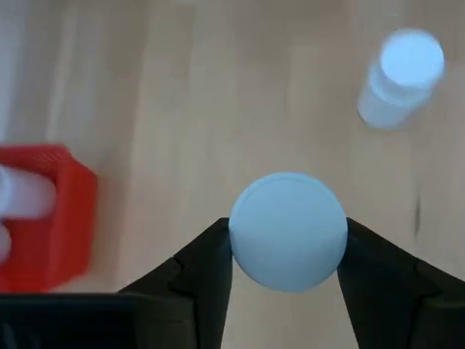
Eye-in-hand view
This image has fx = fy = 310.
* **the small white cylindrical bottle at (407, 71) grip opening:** 4.2 cm
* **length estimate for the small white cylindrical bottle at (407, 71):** 7.6 cm
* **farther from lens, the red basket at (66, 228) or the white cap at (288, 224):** the red basket
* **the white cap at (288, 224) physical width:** 3.4 cm
